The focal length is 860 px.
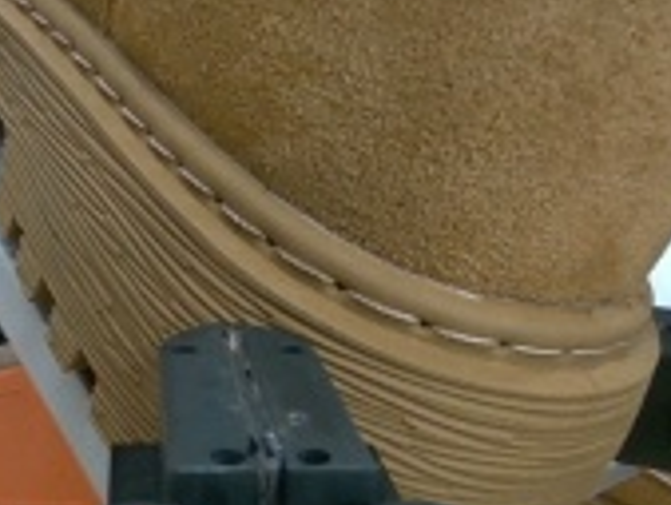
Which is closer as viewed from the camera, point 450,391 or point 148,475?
point 148,475

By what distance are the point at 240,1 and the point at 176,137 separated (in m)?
0.023

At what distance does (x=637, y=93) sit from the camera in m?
0.133

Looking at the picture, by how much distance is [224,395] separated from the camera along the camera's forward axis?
0.294 feet

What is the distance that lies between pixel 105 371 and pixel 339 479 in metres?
0.069

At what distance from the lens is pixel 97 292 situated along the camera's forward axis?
0.140m

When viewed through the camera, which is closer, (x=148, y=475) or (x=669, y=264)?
(x=148, y=475)

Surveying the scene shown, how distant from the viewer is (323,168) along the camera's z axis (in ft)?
0.438

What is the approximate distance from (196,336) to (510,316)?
0.158 feet

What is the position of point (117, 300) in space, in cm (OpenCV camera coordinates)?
(-3.6, 0.8, 13.8)

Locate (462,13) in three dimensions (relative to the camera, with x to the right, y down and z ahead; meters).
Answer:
(0.016, -0.032, 0.126)

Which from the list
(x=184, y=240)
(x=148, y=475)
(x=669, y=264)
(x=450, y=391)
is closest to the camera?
(x=148, y=475)

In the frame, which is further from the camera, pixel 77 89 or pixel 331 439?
pixel 77 89

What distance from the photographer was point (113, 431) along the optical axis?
0.430ft

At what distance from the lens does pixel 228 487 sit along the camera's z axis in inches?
3.02

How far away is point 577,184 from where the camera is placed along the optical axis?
0.445ft

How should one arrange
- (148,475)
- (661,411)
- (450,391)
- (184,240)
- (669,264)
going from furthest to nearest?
(669,264), (661,411), (184,240), (450,391), (148,475)

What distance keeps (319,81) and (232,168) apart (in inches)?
0.74

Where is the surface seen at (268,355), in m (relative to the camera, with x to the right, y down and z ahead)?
(-0.008, 0.012, 0.100)

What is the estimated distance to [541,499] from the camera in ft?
0.468

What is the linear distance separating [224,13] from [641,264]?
7.6cm

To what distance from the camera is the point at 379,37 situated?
0.421 feet
